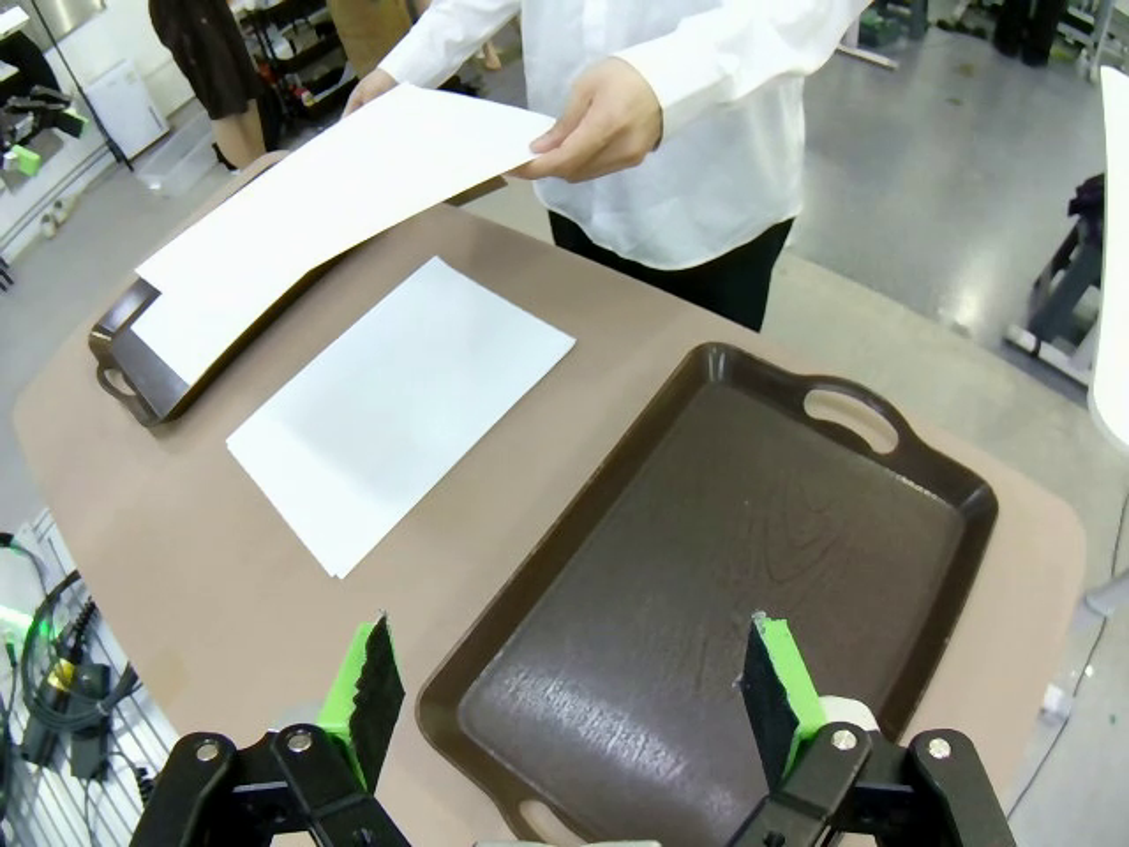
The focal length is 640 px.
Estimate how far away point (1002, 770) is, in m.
0.312
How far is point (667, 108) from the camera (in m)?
0.375
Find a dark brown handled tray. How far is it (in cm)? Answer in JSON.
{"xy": [586, 701], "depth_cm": 42.5}
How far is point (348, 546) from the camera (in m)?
0.531
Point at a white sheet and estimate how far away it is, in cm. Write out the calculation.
Location: (358, 436)
Opposite edges: (281, 512), (497, 296)
Size in the image = √((497 - 281)² + (512 - 296)²) = 305 px
Real size ≈ 30.2 cm
Distance from the camera = focal length × real size / size in the image = 640 × 30.2 / 305 = 63.4 cm
